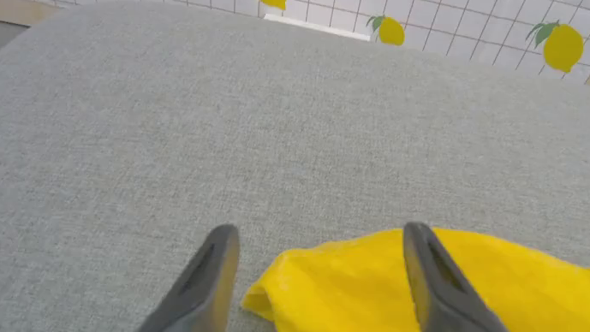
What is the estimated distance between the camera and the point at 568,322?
158 mm

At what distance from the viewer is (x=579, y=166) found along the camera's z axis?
0.866ft

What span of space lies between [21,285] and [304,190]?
133 millimetres

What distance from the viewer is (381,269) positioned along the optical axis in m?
0.167

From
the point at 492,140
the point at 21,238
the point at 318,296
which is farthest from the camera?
the point at 492,140

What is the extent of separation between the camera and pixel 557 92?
13.79 inches

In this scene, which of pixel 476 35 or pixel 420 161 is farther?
pixel 476 35

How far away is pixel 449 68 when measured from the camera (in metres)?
0.360

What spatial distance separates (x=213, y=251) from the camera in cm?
9.9

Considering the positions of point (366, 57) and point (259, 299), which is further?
point (366, 57)

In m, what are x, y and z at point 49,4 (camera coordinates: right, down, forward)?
(-0.534, -0.350, 0.946)

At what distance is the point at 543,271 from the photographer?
166 millimetres

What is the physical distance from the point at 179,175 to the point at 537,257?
0.568 ft

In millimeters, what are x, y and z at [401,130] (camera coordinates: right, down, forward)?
(67, -23, 269)

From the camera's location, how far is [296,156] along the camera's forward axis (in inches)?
9.43

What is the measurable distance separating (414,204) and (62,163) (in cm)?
18.7

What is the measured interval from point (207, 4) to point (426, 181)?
30.83 inches

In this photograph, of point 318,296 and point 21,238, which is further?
point 21,238

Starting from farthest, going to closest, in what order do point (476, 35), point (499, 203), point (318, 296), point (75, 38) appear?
point (476, 35), point (75, 38), point (499, 203), point (318, 296)

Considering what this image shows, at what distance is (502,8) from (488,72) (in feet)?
1.765

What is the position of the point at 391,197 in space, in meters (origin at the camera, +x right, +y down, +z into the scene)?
(0.051, 0.017, 0.223)

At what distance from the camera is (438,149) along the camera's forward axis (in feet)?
0.847

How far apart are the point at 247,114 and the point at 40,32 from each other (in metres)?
0.203
